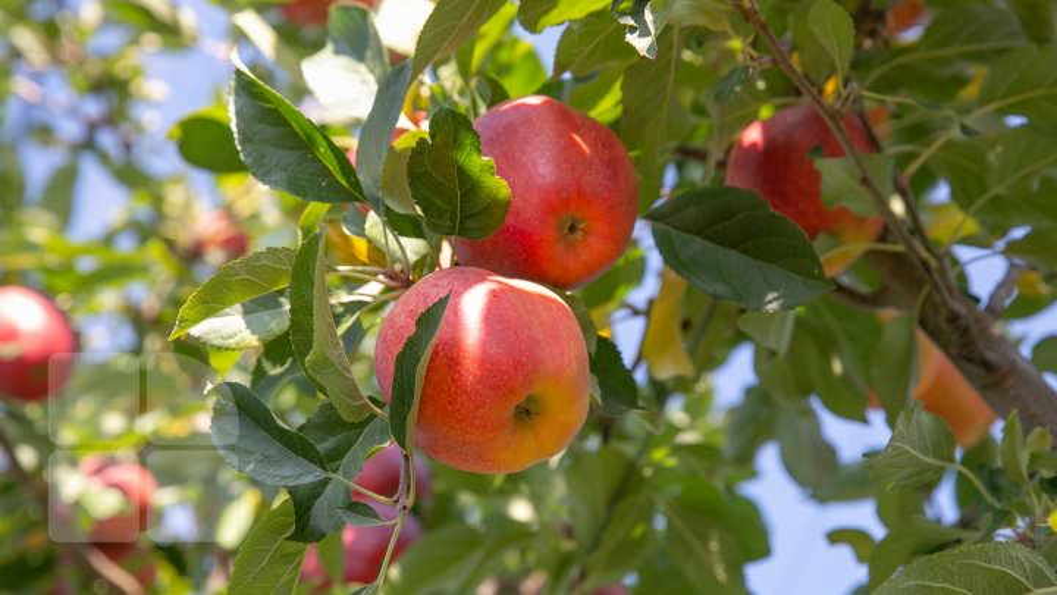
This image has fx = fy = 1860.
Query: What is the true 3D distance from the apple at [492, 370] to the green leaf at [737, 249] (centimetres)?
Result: 14.1
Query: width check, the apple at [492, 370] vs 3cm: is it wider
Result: yes
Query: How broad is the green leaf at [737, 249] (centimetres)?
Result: 4.0
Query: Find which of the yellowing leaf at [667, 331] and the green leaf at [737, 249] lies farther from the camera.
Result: yellowing leaf
